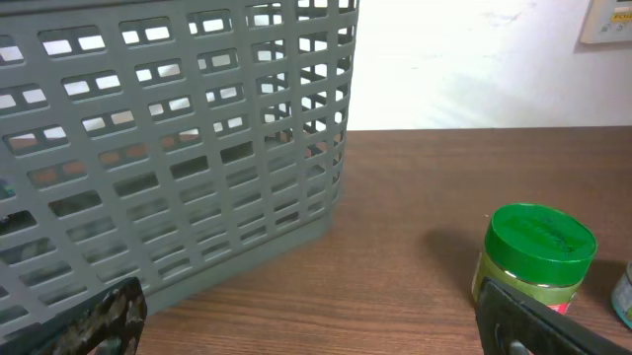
The green-lidded jar seen at (533,258) lies at roughly 21.5 cm from the camera.
Point (137,171) lies at roughly 21.1 cm from the camera.
Point (568,236) lies at roughly 22.7 cm from the camera.
Point (611,229) lies at roughly 34.3 cm from the camera.
Point (404,245) lies at roughly 34.8 cm from the camera.
Point (367,199) lies at roughly 42.5 cm from the camera.
